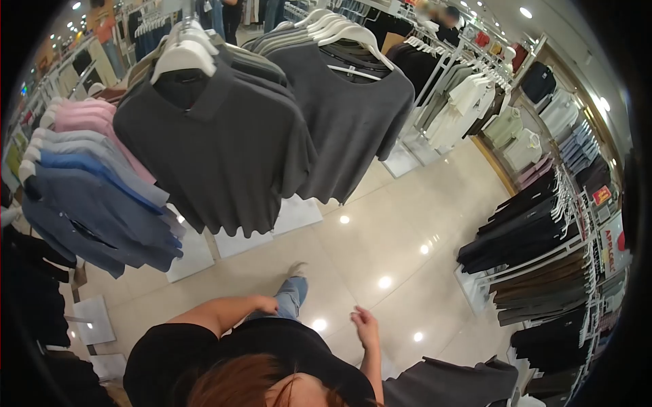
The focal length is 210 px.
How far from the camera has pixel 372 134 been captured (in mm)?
701

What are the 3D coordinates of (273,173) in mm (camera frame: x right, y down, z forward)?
(-115, -68, 509)

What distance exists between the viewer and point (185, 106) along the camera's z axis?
11.83 inches

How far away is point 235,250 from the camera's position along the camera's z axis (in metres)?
1.34

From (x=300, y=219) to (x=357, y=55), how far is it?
1191mm

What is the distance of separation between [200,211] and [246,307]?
416 mm

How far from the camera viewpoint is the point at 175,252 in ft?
2.42

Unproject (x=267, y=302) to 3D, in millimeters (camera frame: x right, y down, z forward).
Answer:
(-140, 274, 501)

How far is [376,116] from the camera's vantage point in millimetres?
627

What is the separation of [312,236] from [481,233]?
1.73m

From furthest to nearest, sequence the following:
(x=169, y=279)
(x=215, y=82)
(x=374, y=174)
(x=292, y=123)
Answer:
(x=374, y=174), (x=169, y=279), (x=292, y=123), (x=215, y=82)

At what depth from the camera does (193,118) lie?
1.018 ft

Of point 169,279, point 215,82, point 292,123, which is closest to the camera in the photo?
point 215,82

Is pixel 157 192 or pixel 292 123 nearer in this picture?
pixel 292 123

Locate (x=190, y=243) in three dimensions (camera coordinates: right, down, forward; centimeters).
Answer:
(-79.0, 26.3, 108.8)

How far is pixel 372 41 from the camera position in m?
0.39

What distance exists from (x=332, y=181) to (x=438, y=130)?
99.7 cm

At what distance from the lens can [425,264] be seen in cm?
157.2

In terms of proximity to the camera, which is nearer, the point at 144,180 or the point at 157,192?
the point at 144,180

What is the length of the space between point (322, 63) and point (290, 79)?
98 mm

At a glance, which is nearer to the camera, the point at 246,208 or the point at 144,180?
the point at 144,180

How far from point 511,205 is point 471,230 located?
784mm

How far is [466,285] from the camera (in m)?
1.40
